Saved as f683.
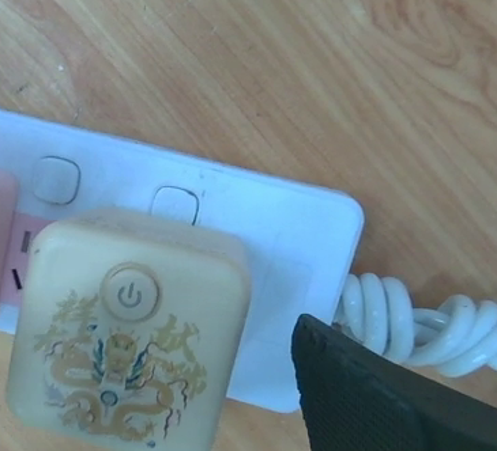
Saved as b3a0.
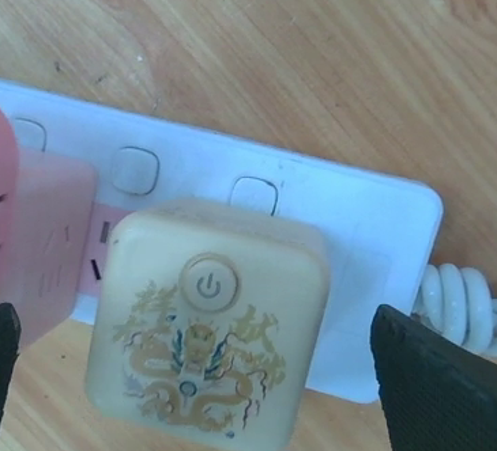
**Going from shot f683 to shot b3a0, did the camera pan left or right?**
left

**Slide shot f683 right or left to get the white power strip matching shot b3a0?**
right

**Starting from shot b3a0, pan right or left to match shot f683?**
right

